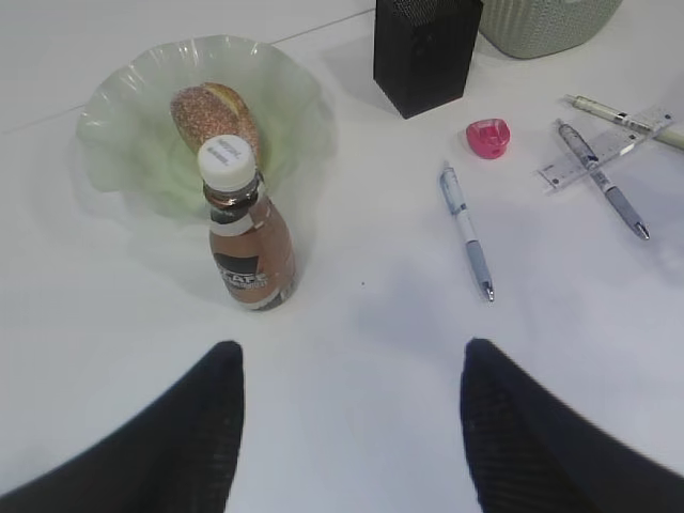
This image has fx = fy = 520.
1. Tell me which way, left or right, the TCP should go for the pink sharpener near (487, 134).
I'd say right.
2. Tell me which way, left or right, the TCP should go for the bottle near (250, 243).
I'd say left.
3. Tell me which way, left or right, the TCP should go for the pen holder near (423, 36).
I'd say right.
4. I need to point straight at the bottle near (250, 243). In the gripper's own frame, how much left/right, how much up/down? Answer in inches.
Shift 2.6 inches left and 2.2 inches down.
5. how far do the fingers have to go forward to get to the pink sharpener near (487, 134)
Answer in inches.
Looks like 16.1 inches.
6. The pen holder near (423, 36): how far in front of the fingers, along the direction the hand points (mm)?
About 395 millimetres.
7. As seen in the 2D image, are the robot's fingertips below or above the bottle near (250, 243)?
In the 2D image, the robot's fingertips are below the bottle near (250, 243).
